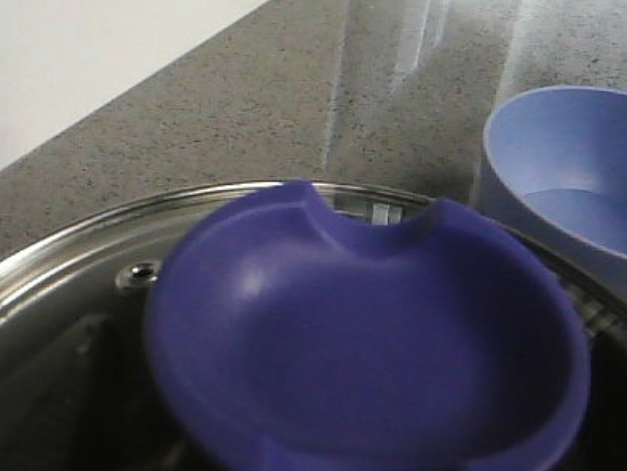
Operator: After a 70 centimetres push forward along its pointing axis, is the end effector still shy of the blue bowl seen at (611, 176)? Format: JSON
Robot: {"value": false}
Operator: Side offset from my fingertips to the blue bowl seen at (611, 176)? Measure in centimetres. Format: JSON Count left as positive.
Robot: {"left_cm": -15}
